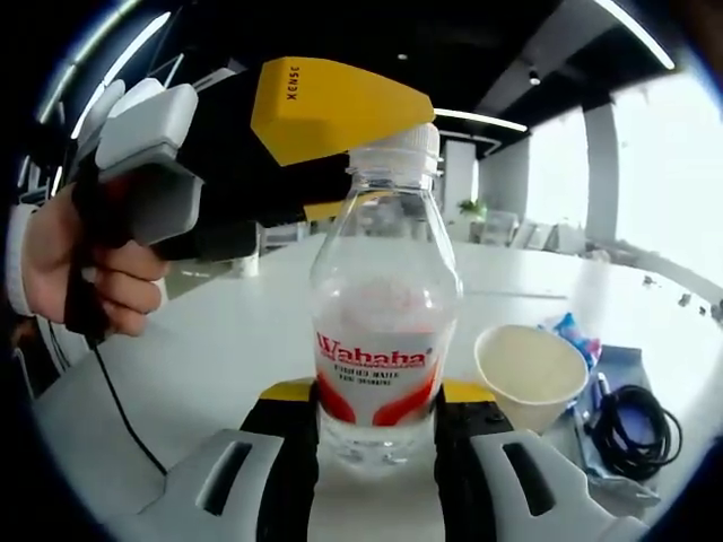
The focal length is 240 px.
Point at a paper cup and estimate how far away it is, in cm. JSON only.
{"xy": [533, 372], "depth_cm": 11.6}
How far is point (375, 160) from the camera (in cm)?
6.8
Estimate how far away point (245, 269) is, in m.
0.43
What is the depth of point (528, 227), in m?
1.48
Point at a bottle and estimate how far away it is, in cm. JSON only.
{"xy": [385, 281], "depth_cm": 6.7}
